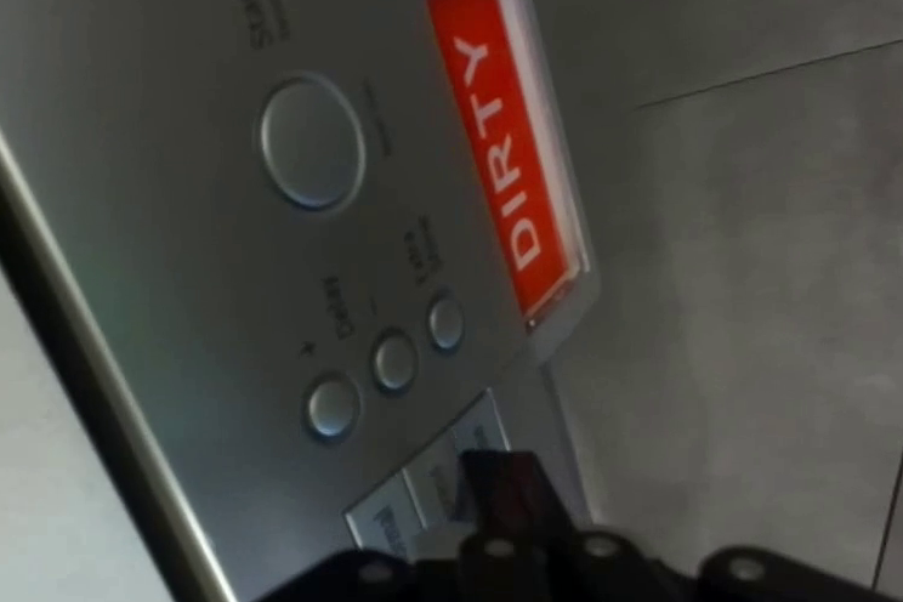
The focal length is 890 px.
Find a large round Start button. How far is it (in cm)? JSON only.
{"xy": [308, 130], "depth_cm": 14.7}
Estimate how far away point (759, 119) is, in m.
0.792
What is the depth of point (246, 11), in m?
0.138
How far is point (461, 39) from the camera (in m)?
0.192
